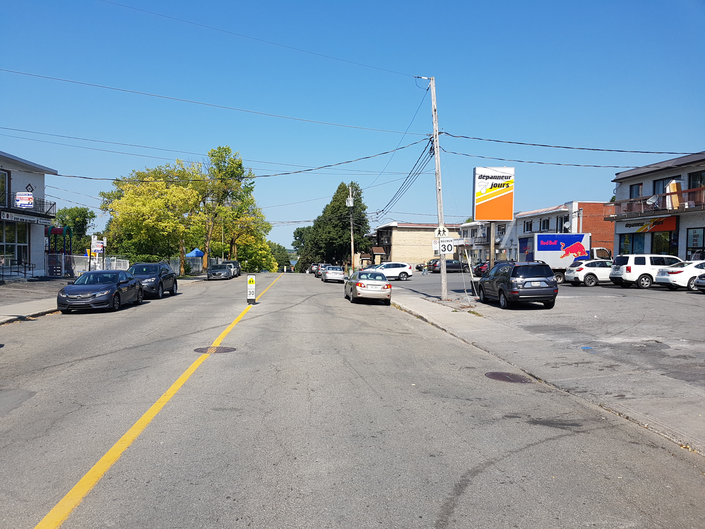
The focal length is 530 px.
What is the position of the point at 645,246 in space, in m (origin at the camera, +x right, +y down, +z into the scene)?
(20.34, -1.26, 36.69)

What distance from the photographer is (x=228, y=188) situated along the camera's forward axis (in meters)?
52.1

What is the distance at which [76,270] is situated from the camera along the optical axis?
132ft

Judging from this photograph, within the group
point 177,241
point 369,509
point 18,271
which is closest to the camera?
point 369,509

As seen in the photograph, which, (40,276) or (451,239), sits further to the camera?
(40,276)

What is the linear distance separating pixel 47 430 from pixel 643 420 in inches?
265

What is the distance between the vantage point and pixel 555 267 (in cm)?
3312

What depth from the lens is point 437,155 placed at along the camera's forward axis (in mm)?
23688

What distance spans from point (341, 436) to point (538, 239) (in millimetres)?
29964

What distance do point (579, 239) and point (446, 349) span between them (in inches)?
985

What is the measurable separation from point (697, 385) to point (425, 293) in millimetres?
21341

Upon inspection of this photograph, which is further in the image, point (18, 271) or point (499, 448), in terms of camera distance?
point (18, 271)

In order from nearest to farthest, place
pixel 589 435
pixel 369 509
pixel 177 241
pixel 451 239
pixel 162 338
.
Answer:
pixel 369 509
pixel 589 435
pixel 162 338
pixel 451 239
pixel 177 241

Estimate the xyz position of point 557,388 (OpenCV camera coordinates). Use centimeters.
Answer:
(318, 193, 823)

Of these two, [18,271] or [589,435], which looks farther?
[18,271]

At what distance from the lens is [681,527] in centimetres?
373

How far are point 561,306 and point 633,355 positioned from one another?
9.53 m

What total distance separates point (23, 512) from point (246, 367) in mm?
5098

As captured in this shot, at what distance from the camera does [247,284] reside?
21.3m

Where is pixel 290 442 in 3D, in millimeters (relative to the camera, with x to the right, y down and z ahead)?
(-605, 1747, 5199)

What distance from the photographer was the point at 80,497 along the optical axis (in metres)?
3.94

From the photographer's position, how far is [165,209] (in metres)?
42.8

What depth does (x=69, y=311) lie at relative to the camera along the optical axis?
17.9 m
